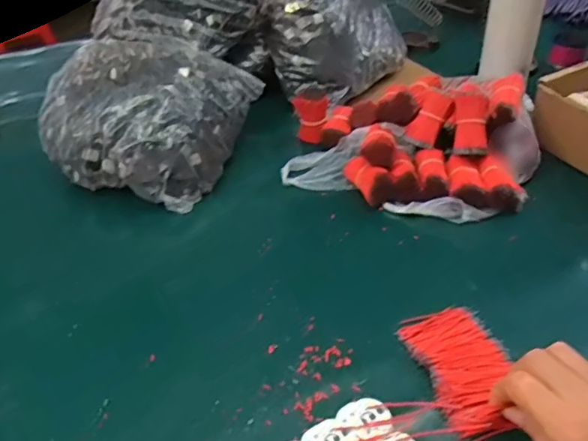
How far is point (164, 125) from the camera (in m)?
0.607
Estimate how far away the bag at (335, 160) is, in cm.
66.0
